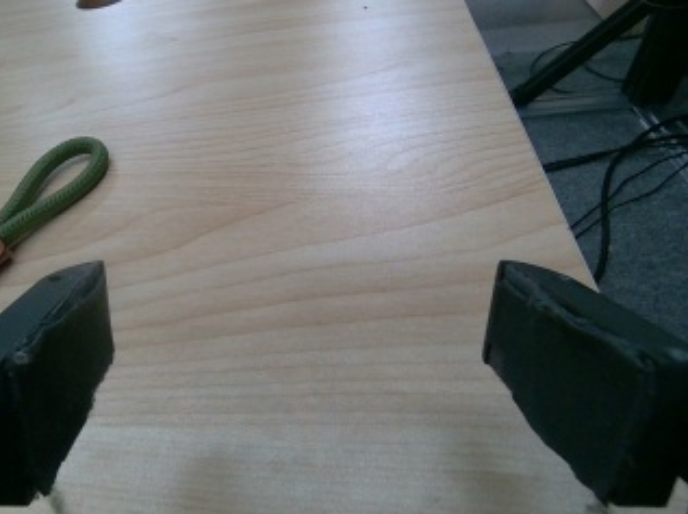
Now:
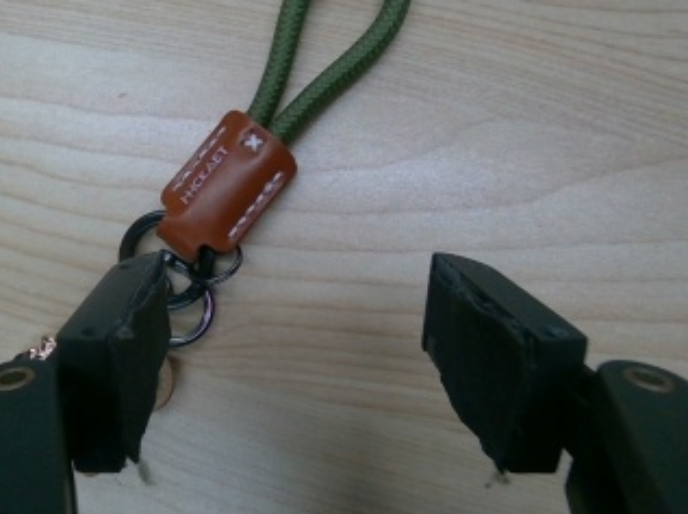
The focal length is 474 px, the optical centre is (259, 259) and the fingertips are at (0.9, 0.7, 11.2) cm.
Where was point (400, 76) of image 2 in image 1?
[98, 203]
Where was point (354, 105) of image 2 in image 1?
[65, 221]
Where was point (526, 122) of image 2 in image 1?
[174, 209]
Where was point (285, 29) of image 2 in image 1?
[26, 183]
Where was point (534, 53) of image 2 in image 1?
[182, 177]
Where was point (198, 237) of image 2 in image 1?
out of view
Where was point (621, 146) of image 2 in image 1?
[237, 209]
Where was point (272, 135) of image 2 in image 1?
out of view
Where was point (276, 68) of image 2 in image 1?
[13, 203]
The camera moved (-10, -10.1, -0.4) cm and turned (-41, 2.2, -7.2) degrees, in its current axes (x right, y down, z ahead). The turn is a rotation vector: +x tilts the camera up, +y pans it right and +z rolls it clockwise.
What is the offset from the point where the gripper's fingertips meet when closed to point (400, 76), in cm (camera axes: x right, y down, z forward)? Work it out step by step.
Match in image 1: (98, 203)
Lens distortion: small
Without the rotation = (98, 203) rotated by (41, -2.2, 7.2) degrees = (30, -309)
Disparity in y = -309 - 76 = -385 px
Pixels from centre = -309 - 259 = -568 px
Depth = (focal length * move down - pixels from centre * move ahead) / disparity = (474 * (-10.1) - (-568) * (-0.4)) / (-385) = (-4787.4 - 227.2) / (-385) = -5014.6 / (-385) = 13.0 cm
Right of the camera = (x - centre x) * depth / focal length = (400 - 259) * 13.0 / 474 = 3.9 cm
Down from the camera = (y - centre y) * depth / focal length = (76 - 259) * 13.0 / 474 = -5.0 cm
From the fingertips = (right, down, depth) - fingertips = (3.9, -5.0, 13.0) - (0.9, 0.7, 11.2) = (3.0, -5.7, 1.8) cm
Between the fingers? no
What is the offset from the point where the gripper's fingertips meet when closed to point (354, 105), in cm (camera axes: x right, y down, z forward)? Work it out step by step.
Match in image 1: (65, 221)
Lens distortion: small
Without the rotation = (65, 221) rotated by (41, -2.2, 7.2) degrees = (-15, -277)
Disparity in y = -277 - 105 = -382 px
Pixels from centre = -277 - 259 = -536 px
Depth = (focal length * move down - pixels from centre * move ahead) / disparity = (474 * (-10.1) - (-536) * (-0.4)) / (-382) = (-4787.4 - 214.4) / (-382) = -5001.8 / (-382) = 13.1 cm
Right of the camera = (x - centre x) * depth / focal length = (354 - 259) * 13.1 / 474 = 2.6 cm
Down from the camera = (y - centre y) * depth / focal length = (105 - 259) * 13.1 / 474 = -4.3 cm
From the fingertips = (right, down, depth) - fingertips = (2.6, -4.3, 13.1) - (0.9, 0.7, 11.2) = (1.7, -5.0, 1.9) cm
Between the fingers? no
